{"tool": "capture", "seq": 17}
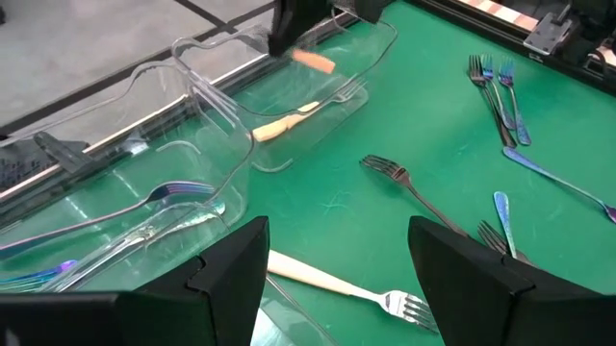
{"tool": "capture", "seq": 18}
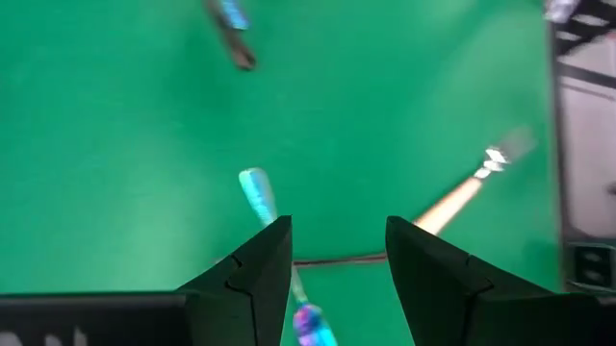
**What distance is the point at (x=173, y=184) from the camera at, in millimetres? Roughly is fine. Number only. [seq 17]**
329

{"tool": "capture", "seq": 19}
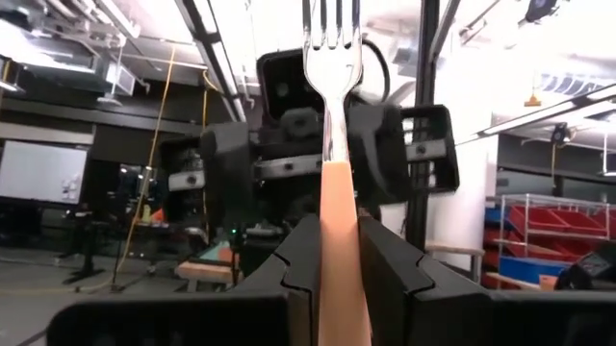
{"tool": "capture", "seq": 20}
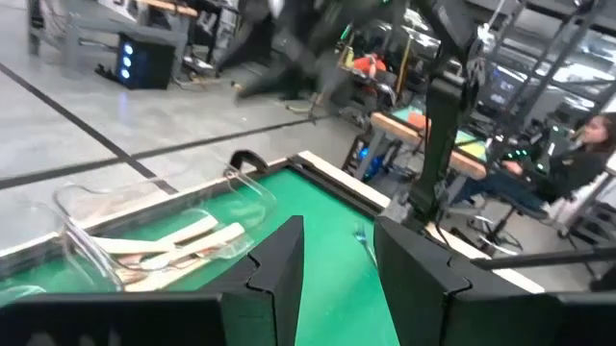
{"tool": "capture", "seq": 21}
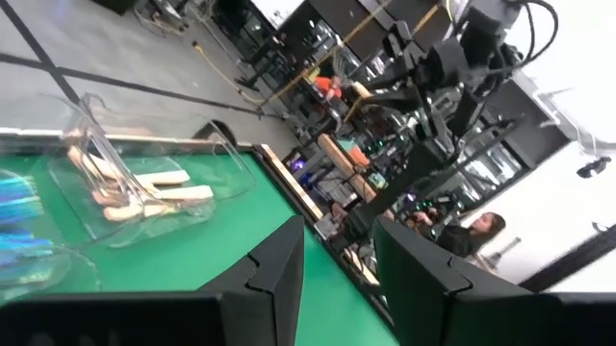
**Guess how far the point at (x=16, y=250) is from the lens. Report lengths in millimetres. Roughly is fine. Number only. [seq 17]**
292

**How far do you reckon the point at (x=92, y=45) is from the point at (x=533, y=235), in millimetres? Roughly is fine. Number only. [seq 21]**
5054

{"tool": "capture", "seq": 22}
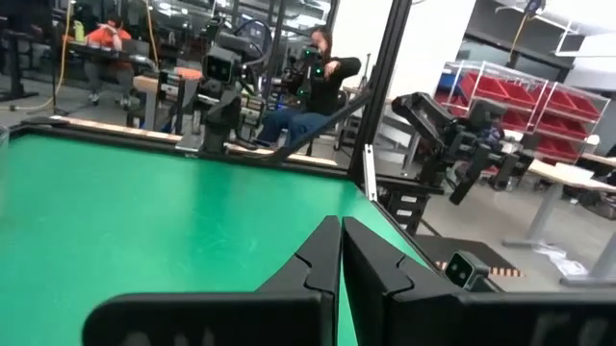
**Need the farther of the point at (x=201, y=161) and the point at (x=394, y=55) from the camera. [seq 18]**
point at (x=394, y=55)

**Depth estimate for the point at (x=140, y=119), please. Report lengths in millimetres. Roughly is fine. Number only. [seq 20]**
2556

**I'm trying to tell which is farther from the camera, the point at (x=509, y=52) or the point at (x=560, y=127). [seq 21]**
point at (x=560, y=127)

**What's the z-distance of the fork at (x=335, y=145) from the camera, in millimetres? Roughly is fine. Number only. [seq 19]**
115

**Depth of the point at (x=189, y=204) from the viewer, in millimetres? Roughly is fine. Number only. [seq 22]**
494

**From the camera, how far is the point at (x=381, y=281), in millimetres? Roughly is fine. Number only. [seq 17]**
315

